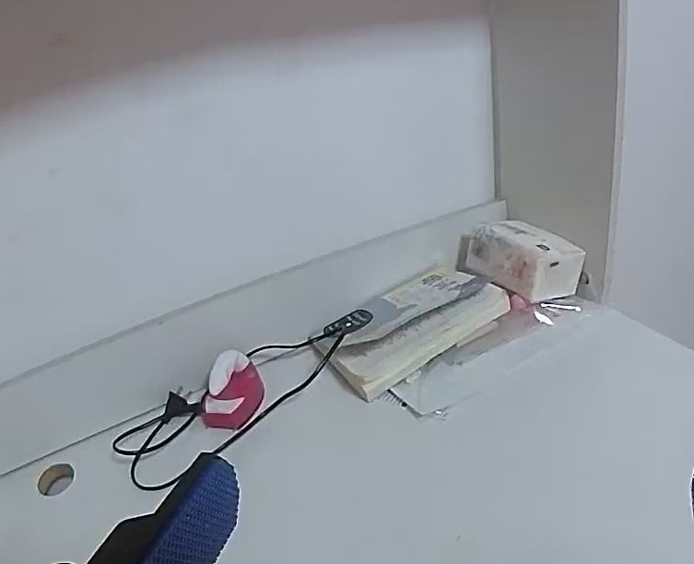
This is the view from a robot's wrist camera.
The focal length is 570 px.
### How far does the camera sit from the point at (686, 530)? Report lengths in mm. Digits only.
370

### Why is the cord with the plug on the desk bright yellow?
It isn't yellow; the cord is black.

### What is the true 3D distance from the point at (686, 530) to the white desk seen at (464, 551)? Report lengths in mm. Digits only.
187

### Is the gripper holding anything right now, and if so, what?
No, it's holding nothing

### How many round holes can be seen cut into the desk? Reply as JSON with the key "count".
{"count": 1}

### What is the distance between the camera and the white desk seen at (464, 551)? Report lengths in mm. Digits only.
408

### Depth-wise, the point at (394, 266) or the point at (317, 438): which comes first?
point at (317, 438)

